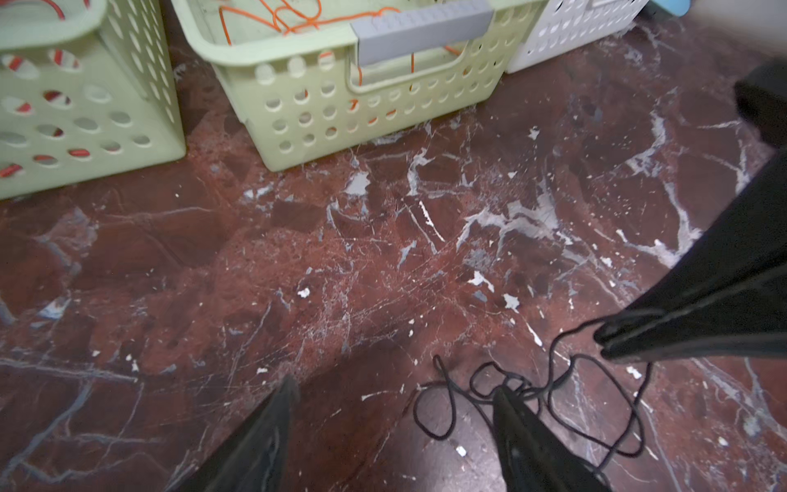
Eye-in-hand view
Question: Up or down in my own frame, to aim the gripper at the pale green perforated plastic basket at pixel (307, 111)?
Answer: up

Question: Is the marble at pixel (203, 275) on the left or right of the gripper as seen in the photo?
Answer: left

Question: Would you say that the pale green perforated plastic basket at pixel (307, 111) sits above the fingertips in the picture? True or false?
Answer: true

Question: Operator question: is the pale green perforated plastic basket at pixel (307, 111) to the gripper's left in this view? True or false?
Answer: true

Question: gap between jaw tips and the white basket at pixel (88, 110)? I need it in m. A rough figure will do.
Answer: 0.19

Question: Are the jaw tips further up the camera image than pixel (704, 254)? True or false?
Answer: false

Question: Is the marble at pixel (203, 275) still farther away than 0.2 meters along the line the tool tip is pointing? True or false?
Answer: false

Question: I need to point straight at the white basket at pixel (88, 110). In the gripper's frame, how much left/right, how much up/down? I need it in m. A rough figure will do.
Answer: 0.15 left, 0.08 up

